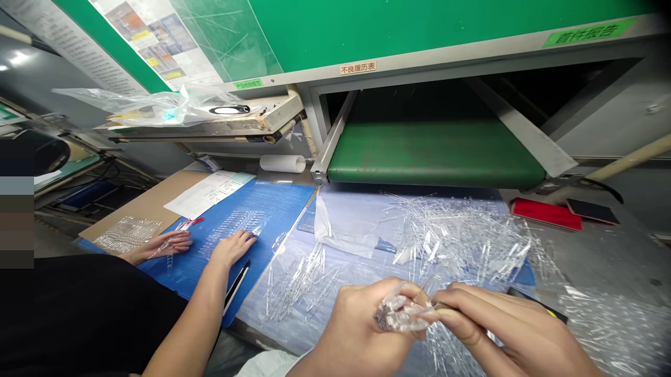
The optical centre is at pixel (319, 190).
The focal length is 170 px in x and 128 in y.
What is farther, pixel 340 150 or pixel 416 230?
pixel 340 150

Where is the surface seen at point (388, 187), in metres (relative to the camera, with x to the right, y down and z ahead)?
(0.220, -0.012, 0.525)

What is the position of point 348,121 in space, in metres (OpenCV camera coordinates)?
(0.109, -0.338, 0.613)

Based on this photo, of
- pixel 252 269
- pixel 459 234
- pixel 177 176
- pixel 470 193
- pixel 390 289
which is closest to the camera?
pixel 390 289

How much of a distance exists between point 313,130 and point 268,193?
331mm

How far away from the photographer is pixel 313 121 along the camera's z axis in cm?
52.4

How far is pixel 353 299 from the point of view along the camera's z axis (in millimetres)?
131

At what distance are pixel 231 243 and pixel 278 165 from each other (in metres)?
0.387

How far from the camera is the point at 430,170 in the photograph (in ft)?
1.217

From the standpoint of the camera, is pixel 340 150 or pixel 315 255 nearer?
pixel 315 255

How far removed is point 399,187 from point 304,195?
30.9cm

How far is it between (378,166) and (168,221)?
1.132 m

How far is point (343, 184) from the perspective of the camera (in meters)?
0.557

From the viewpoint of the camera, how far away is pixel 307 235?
0.447 m

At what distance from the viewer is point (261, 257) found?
16.91 inches

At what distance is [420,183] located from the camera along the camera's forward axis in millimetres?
382

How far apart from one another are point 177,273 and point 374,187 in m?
0.648

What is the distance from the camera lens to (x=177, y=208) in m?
0.637

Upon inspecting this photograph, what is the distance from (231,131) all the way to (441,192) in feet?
1.966

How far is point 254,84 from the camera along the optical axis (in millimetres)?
404

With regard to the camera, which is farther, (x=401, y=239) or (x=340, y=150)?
(x=340, y=150)

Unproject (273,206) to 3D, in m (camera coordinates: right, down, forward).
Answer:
(-0.153, 0.073, 0.557)

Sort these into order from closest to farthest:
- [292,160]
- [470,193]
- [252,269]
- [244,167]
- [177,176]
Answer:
[252,269] → [470,193] → [292,160] → [244,167] → [177,176]
